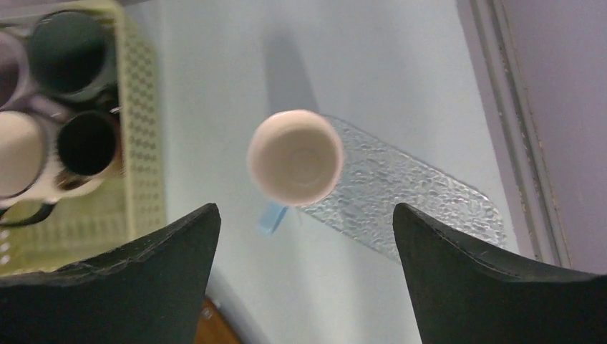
Q1. How far off is pixel [537, 220] from pixel [400, 51]? Give it in meters.
A1. Roughly 0.271 m in a straight line.

Q2. Measure the straight-line distance from pixel [378, 49] to pixel [465, 182]. Give it in meters.
A2. They're about 0.192 m apart.

Q3. Find the real distance, not the image one, between pixel [575, 216] and pixel [120, 150]. Give it in meters.
A3. Straight line: 0.519 m.

Q4. Let me know the depth of pixel [378, 49]. Give it in meters.
A4. About 0.379 m from the camera.

Q5. camera to pixel [512, 59] distance pls
Give it in meters.
A5. 0.402 m or so.

Q6. Distance from camera: which is greater, pixel [120, 150] or pixel [400, 51]?
A6. Pixel [400, 51].

Q7. Need depth of pixel [465, 182] from the camera. Give it in meters.
A7. About 0.363 m from the camera.

